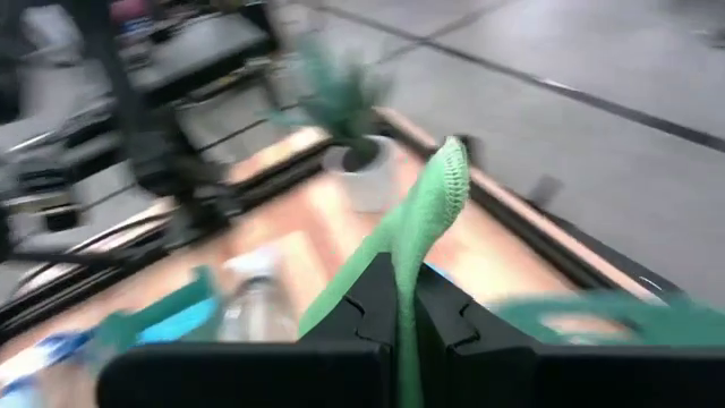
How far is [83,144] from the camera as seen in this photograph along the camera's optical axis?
37.58 inches

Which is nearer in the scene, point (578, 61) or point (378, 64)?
point (578, 61)

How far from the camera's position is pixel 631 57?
7.294 ft

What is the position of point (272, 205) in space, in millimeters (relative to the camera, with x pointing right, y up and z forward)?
(-157, 0, 642)

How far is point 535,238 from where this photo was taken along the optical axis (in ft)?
1.406

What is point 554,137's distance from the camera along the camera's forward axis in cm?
191.1

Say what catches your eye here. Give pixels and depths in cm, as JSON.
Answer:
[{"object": "green cloth", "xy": [421, 221], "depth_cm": 9.4}]

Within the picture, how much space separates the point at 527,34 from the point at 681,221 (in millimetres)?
2009

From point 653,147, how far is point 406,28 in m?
2.607

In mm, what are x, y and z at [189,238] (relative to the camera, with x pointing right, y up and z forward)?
(-287, -54, 609)

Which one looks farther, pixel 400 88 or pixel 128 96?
pixel 400 88

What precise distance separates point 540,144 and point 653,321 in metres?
1.861

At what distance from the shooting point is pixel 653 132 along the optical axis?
1.737m

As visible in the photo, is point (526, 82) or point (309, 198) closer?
point (309, 198)

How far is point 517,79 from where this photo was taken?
7.911 feet

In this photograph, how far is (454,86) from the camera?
2.586m

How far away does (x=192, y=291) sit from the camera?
50.1cm

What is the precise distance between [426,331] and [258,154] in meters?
0.754
